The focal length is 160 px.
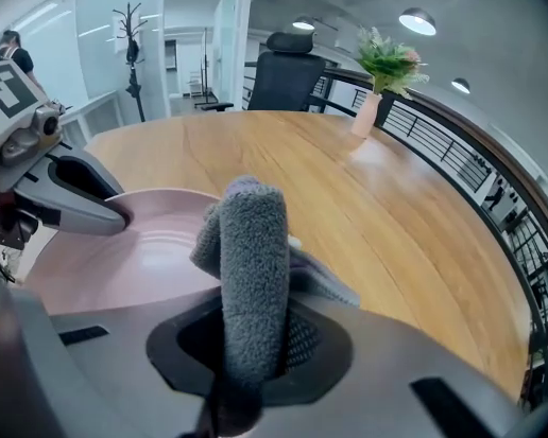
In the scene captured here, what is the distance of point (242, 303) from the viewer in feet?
0.204

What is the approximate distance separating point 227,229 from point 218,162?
184 mm

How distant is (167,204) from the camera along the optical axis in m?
0.132

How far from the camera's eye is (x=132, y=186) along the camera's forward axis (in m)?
0.165

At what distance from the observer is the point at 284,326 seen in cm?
6.8

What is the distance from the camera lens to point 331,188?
0.746 ft

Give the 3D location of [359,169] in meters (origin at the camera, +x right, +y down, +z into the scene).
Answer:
(0.167, -0.094, 0.284)

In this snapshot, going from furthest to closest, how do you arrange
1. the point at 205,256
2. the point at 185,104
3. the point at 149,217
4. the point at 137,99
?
the point at 185,104
the point at 137,99
the point at 149,217
the point at 205,256

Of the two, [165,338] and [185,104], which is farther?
[185,104]

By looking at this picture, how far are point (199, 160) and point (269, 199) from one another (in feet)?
0.651

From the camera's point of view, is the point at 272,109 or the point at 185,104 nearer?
the point at 272,109

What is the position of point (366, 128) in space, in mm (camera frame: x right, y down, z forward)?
(283, -262, 404)

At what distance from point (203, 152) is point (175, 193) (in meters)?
0.141

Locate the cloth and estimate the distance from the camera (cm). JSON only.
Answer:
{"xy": [254, 256], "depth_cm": 6.7}

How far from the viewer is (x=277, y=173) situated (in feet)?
0.744

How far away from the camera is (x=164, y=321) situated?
0.050m

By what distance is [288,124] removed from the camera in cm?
37.6

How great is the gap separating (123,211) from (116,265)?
5.1cm
